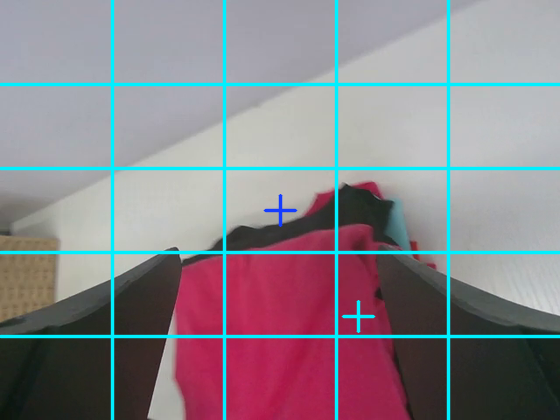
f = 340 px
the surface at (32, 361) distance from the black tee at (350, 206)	10.3 inches
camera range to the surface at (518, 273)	12.4 inches
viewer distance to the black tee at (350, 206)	11.8 inches
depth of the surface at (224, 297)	12.9 inches
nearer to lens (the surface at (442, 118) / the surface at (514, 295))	the surface at (514, 295)
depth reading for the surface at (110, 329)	3.5 inches
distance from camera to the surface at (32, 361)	2.4 inches
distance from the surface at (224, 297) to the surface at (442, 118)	11.7 inches
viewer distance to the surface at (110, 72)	15.3 inches
